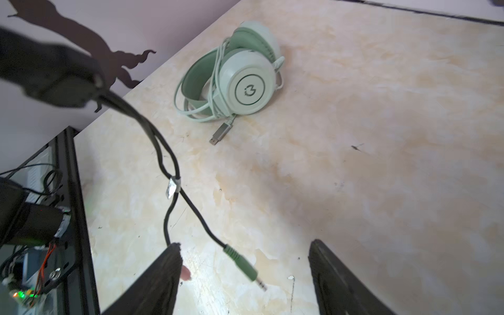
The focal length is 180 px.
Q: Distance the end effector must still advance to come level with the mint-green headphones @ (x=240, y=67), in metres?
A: 0.22
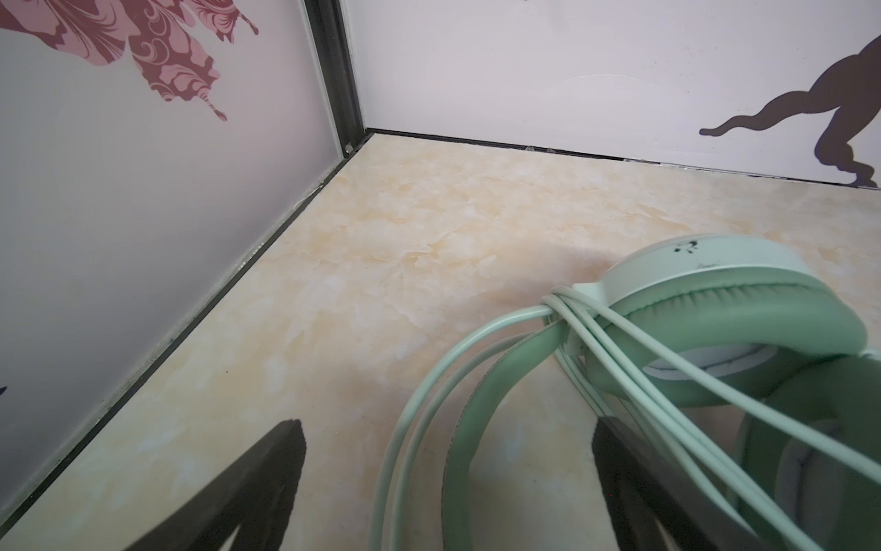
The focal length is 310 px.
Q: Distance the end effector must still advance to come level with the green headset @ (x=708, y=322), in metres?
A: 0.03
